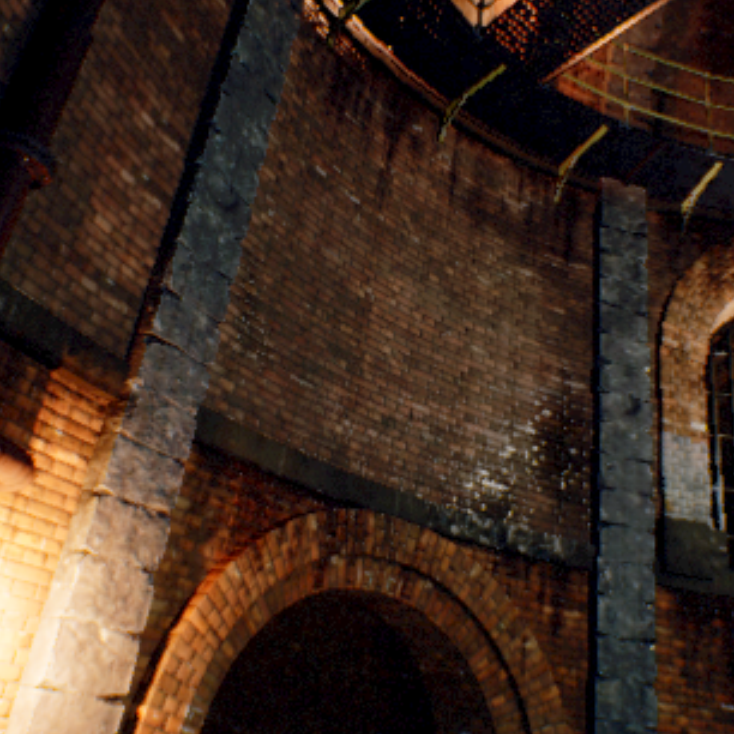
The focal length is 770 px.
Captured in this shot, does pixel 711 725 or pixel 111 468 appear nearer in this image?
pixel 111 468

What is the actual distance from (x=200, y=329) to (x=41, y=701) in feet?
8.70

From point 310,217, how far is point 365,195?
0.95m

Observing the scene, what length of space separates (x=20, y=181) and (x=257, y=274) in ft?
9.38

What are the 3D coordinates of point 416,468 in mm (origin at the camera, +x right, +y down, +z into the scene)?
(495, 997, 7755)

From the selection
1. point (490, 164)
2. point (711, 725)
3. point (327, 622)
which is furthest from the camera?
point (327, 622)

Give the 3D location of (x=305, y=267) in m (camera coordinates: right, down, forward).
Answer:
(-0.58, -0.98, 7.32)

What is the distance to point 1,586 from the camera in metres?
4.55

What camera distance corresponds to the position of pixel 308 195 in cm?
750

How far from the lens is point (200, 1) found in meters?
6.44

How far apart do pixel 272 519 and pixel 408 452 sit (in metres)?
1.78

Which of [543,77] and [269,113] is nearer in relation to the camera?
[269,113]

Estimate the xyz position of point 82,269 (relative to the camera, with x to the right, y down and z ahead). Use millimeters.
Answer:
(-1914, -670, 5161)

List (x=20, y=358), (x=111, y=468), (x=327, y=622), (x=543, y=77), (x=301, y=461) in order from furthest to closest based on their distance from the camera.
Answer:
1. (x=327, y=622)
2. (x=543, y=77)
3. (x=301, y=461)
4. (x=111, y=468)
5. (x=20, y=358)

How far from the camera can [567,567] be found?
8227mm

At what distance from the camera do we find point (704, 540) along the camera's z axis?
850 cm

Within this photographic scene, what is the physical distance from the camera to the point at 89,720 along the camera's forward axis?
4.80 m

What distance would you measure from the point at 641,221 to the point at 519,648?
5.70 metres

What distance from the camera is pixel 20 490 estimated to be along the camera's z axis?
4.68 m

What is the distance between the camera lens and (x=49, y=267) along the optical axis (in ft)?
16.1

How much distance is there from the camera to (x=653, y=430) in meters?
9.16

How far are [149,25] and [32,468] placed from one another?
356cm

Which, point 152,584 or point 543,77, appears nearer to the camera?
point 152,584
